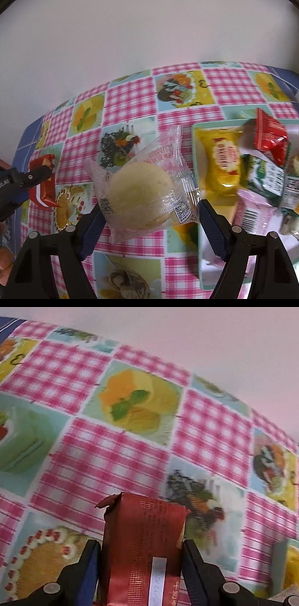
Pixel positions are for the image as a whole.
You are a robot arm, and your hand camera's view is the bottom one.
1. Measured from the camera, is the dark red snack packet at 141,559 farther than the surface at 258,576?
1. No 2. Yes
1
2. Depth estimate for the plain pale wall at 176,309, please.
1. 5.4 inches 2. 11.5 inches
2
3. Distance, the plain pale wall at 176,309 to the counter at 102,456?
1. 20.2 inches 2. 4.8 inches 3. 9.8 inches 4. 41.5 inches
3
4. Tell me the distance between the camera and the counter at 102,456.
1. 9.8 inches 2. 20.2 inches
1
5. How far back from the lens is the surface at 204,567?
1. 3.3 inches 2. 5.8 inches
1
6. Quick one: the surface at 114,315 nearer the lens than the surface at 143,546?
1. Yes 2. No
2
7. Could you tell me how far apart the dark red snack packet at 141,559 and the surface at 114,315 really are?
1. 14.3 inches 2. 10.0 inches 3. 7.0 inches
1
